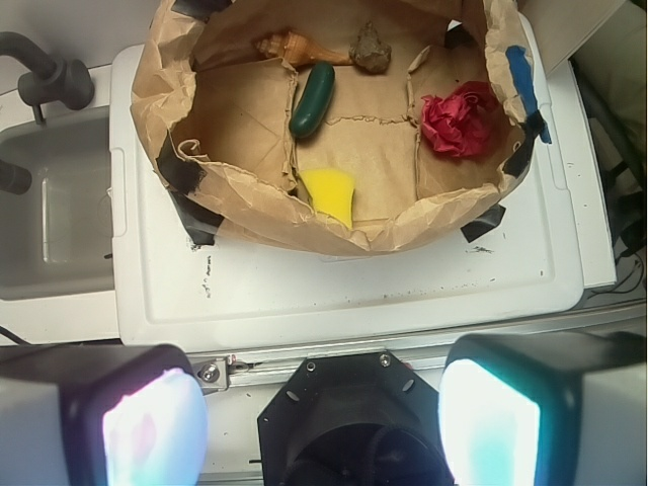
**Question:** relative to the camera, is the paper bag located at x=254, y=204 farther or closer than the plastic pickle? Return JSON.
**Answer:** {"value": "closer"}

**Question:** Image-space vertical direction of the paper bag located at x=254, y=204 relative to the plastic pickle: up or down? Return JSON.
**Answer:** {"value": "down"}

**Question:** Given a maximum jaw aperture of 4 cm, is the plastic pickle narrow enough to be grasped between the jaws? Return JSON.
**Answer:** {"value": true}

